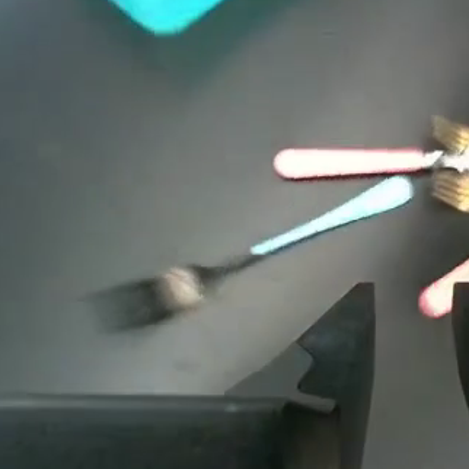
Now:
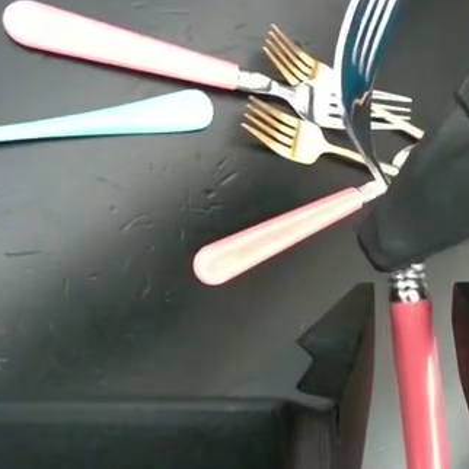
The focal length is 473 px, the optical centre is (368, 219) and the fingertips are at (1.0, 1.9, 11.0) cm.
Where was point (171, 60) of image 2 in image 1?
[375, 161]
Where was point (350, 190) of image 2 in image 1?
out of view
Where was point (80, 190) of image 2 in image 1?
[342, 262]
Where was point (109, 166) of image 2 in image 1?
[357, 243]
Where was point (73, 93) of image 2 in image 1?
[323, 200]
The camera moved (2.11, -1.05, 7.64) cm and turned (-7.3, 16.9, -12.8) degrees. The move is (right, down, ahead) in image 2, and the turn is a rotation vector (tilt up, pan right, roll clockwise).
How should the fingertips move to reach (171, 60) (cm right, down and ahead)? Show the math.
Same point in image 1: (375, 161)
Lens distortion: small
With the camera's turn undone = (375, 161) rotated by (7.3, -16.9, 12.8) degrees = (252, 82)
Parallax in x = 252 − 171 = 81 px
Pixels from centre = 252 − 368 = -116 px
Depth = (focal length × move right − pixels from centre × move ahead) ÷ parallax = (473 × 2.11 − (-116) × 7.64) ÷ 81 = (998.03 − (-886.24)) ÷ 81 = 1884.27 ÷ 81 = 23.3 cm
Right of the camera ≈ -9.8 cm
Down from the camera ≈ -7.9 cm
Offset = (right, down, depth) − fingertips = (-9.8, -7.9, 23.3) − (1.0, 1.9, 11.0) = (-10.8, -9.8, 12.3) cm
Between the fingers? no
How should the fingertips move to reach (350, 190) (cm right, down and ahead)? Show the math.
Same point in image 1: out of view, so can't triangulate
Depth ≈ 26.9 cm
Right of the camera = (x − centre x) × depth ÷ focal length = (350 − 368) × 26.9 ÷ 473 = -1.0 cm
Down from the camera = (y − centre y) × depth ÷ focal length = (190 − 219) × 26.9 ÷ 473 = -1.6 cm
Offset = (right, down, depth) − fingertips = (-1.0, -1.6, 26.9) − (1.0, 1.9, 11.0) = (-2.0, -3.5, 15.9) cm
Between the fingers? no
